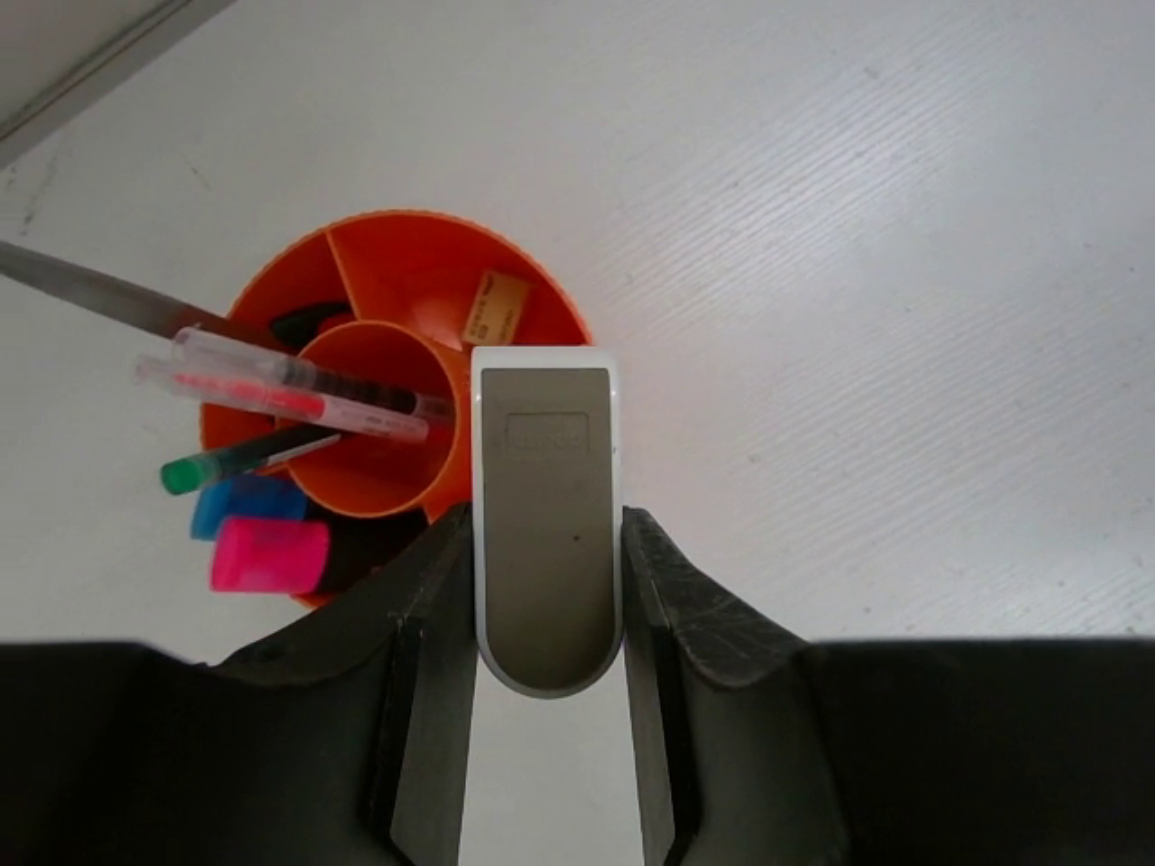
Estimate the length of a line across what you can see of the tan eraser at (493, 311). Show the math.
Physical size ≈ 2.0 cm
Opposite edges: (473, 305), (519, 320)
Apparent size = √((519 - 473)² + (320 - 305)²) = 48 px
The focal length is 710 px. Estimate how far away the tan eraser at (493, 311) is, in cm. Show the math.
Depth = focal length × physical size / apparent size = 710 × 2.0 / 48 = 29.6 cm
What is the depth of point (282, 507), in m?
0.236
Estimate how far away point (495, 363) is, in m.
0.124
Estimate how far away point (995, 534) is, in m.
0.309
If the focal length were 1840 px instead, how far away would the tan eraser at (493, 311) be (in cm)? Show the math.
Depth = focal length × physical size / apparent size = 1840 × 2.0 / 48 = 76.7 cm
